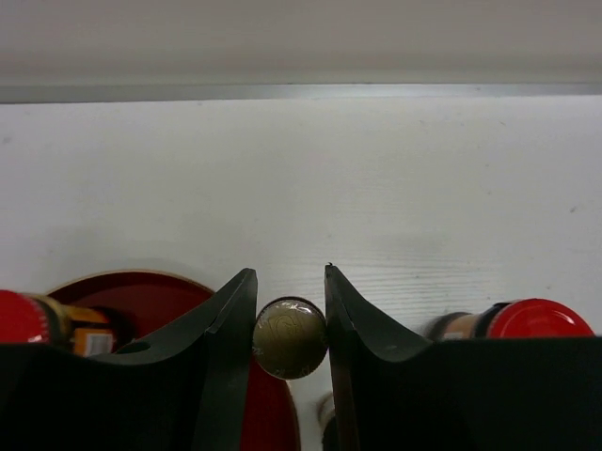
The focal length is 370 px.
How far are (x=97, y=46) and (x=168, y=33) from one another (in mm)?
84

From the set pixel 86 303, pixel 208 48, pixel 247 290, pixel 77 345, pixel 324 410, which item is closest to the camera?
pixel 247 290

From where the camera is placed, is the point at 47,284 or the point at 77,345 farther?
the point at 47,284

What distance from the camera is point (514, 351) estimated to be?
0.03 meters

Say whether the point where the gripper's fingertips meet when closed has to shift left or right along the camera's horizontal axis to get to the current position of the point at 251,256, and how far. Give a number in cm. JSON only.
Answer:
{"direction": "left", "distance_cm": 4.5}

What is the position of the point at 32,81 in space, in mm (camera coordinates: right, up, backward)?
(-314, 171, -424)

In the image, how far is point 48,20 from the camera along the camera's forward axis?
1.137 feet

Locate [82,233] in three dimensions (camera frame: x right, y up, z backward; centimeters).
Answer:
(-22.3, -0.5, -37.1)

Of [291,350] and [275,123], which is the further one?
[275,123]

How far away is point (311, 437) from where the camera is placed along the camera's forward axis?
31.8 cm

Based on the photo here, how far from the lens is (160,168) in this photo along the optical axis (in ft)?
1.29

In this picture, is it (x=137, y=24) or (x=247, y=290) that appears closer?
(x=247, y=290)

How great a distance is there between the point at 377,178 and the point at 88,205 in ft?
0.99

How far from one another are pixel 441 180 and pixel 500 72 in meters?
0.15

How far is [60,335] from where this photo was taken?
8.87 inches

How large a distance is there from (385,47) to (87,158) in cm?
33.7

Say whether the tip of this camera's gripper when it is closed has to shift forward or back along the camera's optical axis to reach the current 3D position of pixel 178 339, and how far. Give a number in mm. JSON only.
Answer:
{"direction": "back", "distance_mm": 71}

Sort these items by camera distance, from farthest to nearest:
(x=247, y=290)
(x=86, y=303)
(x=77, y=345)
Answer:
(x=86, y=303) > (x=77, y=345) > (x=247, y=290)

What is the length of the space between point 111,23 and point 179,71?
8.5 centimetres

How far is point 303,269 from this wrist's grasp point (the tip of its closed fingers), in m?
0.21

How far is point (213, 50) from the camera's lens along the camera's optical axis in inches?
15.31

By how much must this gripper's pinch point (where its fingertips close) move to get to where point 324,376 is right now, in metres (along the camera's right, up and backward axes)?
(0.025, -0.114, -0.184)

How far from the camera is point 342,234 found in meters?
0.37

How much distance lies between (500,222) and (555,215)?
59 mm

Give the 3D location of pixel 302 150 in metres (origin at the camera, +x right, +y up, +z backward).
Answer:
(0.000, 0.084, -0.399)

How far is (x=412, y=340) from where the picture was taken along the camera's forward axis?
0.08m

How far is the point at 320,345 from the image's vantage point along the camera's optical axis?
0.13 metres
